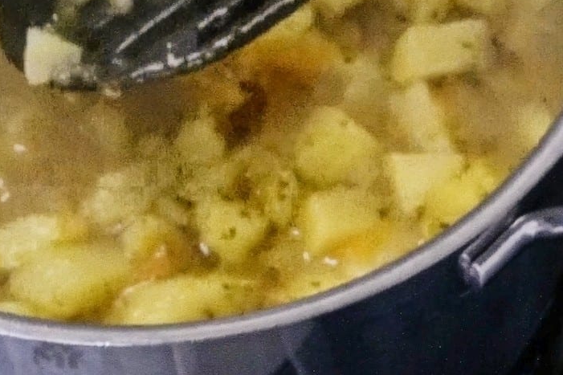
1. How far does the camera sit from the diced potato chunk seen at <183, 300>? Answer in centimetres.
43.0 cm
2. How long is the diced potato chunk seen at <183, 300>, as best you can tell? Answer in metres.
0.035 m
